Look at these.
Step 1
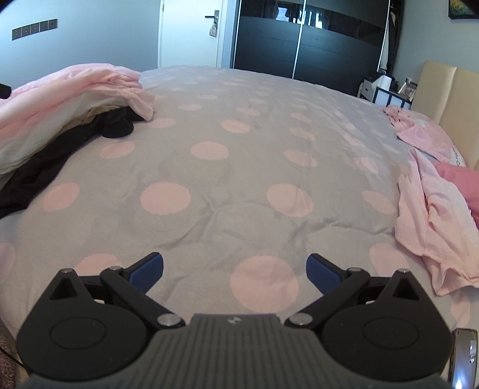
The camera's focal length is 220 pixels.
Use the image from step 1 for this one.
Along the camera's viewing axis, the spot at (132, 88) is 46.2 cm out.
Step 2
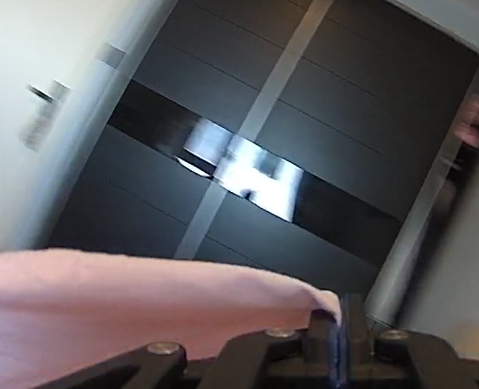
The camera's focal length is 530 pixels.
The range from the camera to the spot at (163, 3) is 256.9 cm.
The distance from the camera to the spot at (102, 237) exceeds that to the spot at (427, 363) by 246.3 cm.
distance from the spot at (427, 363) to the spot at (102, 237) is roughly 256.5 cm
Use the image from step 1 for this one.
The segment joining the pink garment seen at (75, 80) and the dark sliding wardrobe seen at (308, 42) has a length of 231.3 cm.
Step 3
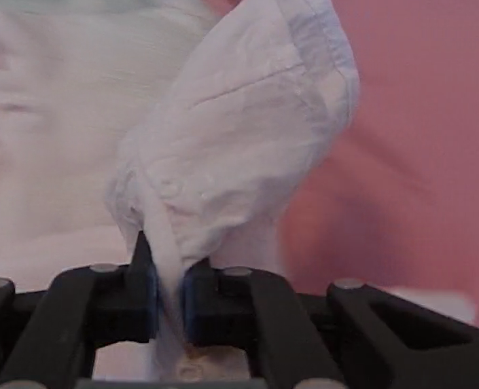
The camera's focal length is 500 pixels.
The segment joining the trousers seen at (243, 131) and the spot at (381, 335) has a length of 7.1 cm.
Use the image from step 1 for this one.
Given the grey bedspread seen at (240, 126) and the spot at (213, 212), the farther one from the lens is the grey bedspread seen at (240, 126).
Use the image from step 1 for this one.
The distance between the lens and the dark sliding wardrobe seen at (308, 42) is 179.8 cm.
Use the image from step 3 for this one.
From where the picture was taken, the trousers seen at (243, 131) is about 13.1 cm away.
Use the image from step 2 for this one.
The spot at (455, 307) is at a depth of 206.6 cm.
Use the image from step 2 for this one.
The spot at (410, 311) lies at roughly 249.2 cm from the camera.
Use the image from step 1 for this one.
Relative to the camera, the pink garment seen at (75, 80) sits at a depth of 32.2 cm.
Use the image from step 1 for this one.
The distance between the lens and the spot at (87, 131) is 37.6 cm.
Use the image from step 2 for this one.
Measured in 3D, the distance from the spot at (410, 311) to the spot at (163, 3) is 194.6 cm.
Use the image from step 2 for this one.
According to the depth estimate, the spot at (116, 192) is 255.5 cm from the camera.
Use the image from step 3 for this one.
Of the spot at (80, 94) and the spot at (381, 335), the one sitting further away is the spot at (80, 94).
